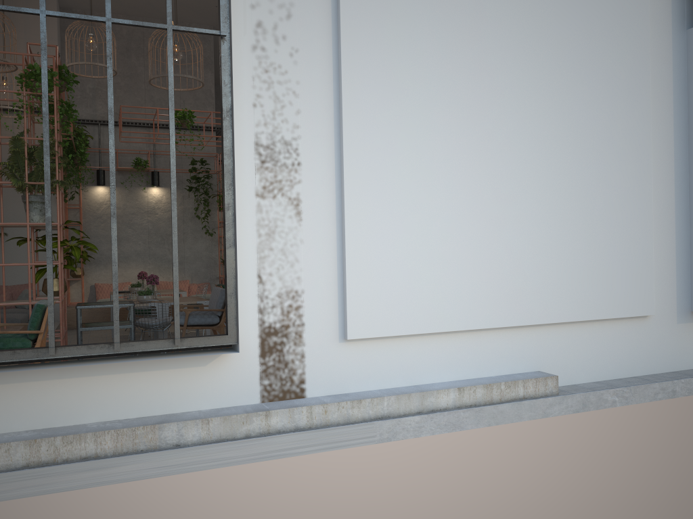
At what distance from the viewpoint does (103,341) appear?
1103 centimetres

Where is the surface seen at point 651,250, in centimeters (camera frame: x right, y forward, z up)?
(358, 704, 11)

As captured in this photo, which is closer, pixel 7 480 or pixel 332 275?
pixel 7 480

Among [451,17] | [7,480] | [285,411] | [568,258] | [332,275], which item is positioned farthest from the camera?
[568,258]

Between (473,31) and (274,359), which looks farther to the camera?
(473,31)

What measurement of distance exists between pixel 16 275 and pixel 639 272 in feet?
38.7

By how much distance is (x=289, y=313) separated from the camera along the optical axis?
5465 millimetres

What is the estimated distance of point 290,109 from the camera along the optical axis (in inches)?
215

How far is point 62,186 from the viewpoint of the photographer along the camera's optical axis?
686 cm

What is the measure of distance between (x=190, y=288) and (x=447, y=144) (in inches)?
395

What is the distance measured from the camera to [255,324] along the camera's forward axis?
17.5 ft

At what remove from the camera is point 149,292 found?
29.5 ft

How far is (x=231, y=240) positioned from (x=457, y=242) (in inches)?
91.5

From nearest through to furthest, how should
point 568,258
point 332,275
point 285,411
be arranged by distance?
1. point 285,411
2. point 332,275
3. point 568,258

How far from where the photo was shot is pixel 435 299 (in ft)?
19.5

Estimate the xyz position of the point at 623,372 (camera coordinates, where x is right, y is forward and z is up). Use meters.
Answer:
(3.22, 6.98, -1.32)

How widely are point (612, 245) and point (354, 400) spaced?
140 inches

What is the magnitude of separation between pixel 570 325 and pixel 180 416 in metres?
4.28

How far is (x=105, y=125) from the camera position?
14.1m

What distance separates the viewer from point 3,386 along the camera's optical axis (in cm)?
461

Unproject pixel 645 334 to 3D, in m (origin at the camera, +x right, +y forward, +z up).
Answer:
(3.54, 7.10, -0.89)

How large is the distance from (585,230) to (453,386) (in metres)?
2.38

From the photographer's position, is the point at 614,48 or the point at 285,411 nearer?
the point at 285,411
